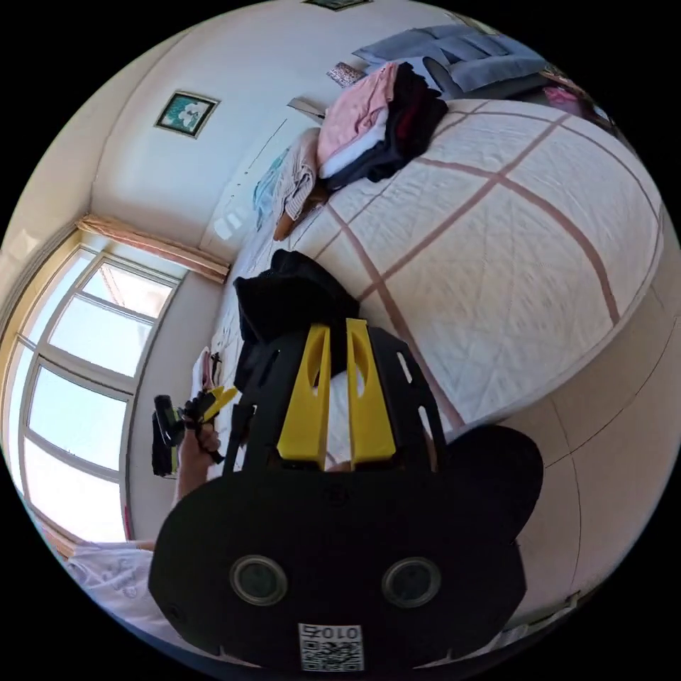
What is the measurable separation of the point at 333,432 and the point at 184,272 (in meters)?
2.72

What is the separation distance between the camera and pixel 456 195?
173mm

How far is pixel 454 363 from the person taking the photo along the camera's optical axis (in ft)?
0.52

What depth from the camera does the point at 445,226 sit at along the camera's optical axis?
7.09 inches

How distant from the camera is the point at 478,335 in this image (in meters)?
0.14

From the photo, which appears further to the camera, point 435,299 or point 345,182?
point 345,182

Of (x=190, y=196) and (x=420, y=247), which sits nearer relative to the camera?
(x=420, y=247)

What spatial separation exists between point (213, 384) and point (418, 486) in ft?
3.27

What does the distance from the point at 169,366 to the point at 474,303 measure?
2012 mm

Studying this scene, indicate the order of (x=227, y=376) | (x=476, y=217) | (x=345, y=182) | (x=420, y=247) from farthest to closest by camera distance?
1. (x=227, y=376)
2. (x=345, y=182)
3. (x=420, y=247)
4. (x=476, y=217)

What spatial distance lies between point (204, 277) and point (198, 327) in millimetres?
756

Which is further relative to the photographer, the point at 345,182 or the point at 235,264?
the point at 235,264

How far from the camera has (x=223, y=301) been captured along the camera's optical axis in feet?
5.66

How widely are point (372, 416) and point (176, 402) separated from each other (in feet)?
6.07

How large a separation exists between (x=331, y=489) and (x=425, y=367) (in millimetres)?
159

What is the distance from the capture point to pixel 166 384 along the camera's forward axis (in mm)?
1260

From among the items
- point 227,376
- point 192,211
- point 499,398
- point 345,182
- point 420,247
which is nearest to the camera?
point 499,398

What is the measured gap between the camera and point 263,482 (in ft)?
0.15

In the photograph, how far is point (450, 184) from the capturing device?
0.600 ft

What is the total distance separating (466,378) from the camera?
147 mm

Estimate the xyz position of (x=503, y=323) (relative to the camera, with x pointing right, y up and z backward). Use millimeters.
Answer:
(131, 19, -127)

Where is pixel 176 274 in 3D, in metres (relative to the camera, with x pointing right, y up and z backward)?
(-2.062, 0.909, -1.887)

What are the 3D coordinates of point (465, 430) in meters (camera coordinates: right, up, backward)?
(0.107, -0.071, -0.141)
